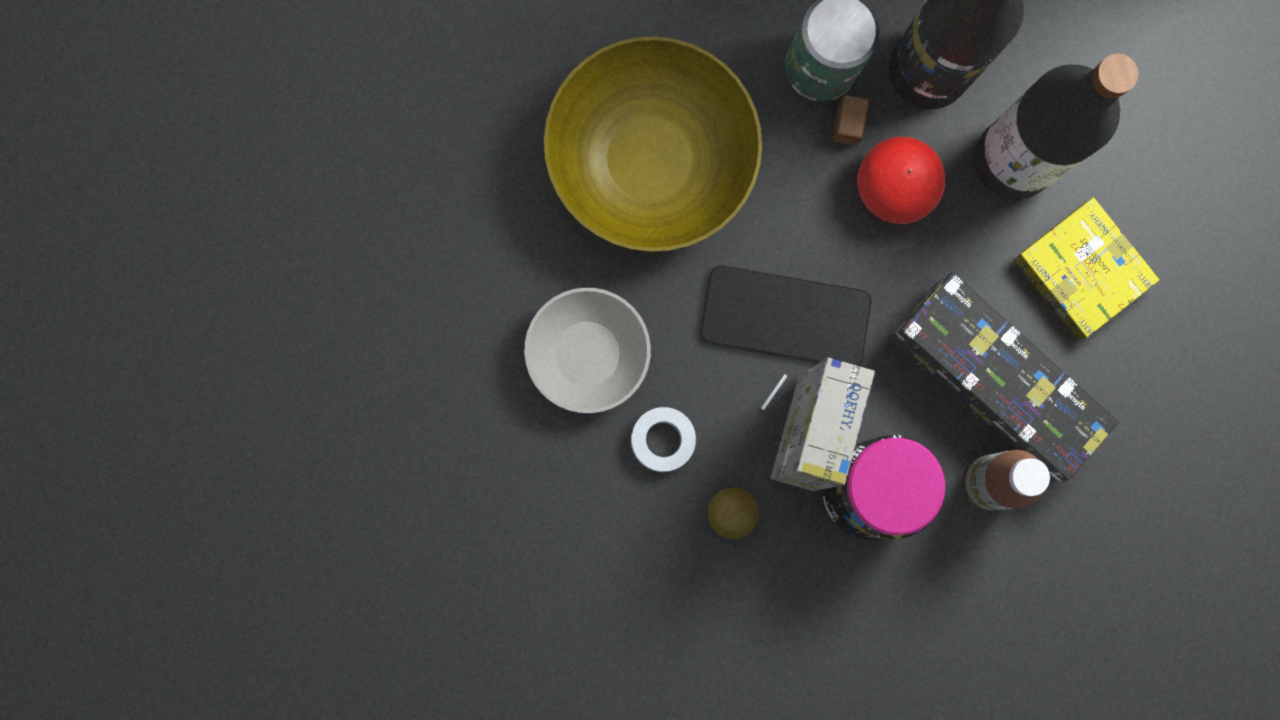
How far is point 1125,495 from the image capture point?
5.306 feet

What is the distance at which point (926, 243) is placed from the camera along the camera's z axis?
163.2 cm

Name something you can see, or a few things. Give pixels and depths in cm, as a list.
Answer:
- ball (733,513): 155.4 cm
- bottle (1053,127): 143.7 cm

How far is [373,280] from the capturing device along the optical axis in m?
1.60

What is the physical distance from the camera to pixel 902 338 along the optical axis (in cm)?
157.7

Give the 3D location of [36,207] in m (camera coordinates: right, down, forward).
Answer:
(-0.535, -0.135, 1.596)

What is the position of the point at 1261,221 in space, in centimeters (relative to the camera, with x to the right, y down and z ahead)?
(56.9, -12.7, 164.9)

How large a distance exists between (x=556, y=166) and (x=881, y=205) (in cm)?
28.7

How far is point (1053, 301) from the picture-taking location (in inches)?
63.55

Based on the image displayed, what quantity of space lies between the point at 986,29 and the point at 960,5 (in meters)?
0.03

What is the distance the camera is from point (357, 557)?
5.179ft

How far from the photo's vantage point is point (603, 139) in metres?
1.62

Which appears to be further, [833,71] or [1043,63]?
[1043,63]

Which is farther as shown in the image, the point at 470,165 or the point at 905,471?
the point at 470,165

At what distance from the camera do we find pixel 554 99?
5.124 ft

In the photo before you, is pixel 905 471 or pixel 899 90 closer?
pixel 905 471

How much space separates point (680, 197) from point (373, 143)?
0.28 m

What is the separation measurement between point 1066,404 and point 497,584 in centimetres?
51.9
